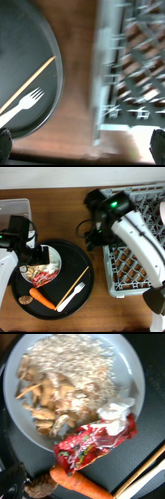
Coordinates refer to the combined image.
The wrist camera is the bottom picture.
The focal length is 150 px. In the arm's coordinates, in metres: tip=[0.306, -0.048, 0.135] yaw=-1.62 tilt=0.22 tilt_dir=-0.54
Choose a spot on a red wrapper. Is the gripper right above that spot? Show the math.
Red wrapper: at (96, 441)
Spot straight below the gripper: (87, 416)
Error right in the image ≈ 0.014 m
Error up in the image ≈ -0.032 m
Image right, in the arm's axes = (cos(yaw), sin(yaw)) = (cos(-1.62), sin(-1.62)) = (-0.049, -0.999)
Image up, in the arm's axes = (-sin(yaw), cos(yaw)) = (0.999, -0.049)
Move = error right × image right + error up × image up = 0.014 × (-0.049, -0.999) + (-0.032) × (0.999, -0.049) = (-0.033, -0.012) m
New position = tip + move = (0.306, -0.048) + (-0.033, -0.012) = (0.273, -0.060) m
Distance to move = √((-0.033)² + (-0.012)²) = 0.035 m
Lined up (within 0.02 m)? 0.035 ≥ 0.02, so no
